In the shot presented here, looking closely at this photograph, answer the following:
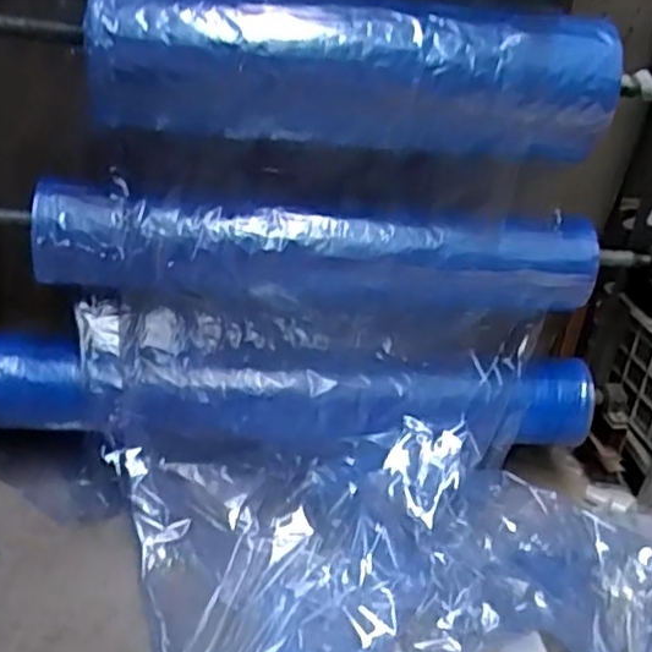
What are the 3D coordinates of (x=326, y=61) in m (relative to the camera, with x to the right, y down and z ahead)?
(0.000, -0.481, 1.387)

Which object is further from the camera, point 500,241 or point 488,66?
point 500,241

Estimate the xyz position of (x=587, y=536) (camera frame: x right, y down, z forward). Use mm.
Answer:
(602, 484, 1775)

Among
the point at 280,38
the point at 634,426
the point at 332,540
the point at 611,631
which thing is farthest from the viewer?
the point at 634,426

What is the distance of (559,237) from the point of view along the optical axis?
1.657 metres

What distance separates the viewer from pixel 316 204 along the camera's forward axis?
160.2cm

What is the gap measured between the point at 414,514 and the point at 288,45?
1018 mm

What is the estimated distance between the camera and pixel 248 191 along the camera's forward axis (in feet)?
5.141

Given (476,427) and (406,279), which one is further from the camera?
(476,427)

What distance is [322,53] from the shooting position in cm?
137.2

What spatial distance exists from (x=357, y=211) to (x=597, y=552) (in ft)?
3.030

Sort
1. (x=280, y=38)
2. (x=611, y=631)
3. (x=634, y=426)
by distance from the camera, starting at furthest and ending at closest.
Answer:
1. (x=634, y=426)
2. (x=611, y=631)
3. (x=280, y=38)

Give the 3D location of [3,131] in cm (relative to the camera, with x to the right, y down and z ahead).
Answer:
(-70.6, -42.5, 165.2)

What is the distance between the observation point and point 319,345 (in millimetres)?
1789

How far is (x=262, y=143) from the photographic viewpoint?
151.1cm

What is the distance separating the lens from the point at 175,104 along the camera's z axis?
1415 mm

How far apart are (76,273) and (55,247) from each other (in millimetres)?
66

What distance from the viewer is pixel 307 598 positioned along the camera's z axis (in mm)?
1605

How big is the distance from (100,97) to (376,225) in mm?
598

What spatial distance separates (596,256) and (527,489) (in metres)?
0.595

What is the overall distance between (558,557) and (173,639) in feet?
2.733

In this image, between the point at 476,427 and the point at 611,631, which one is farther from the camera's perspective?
the point at 476,427

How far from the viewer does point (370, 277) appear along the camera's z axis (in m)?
1.684
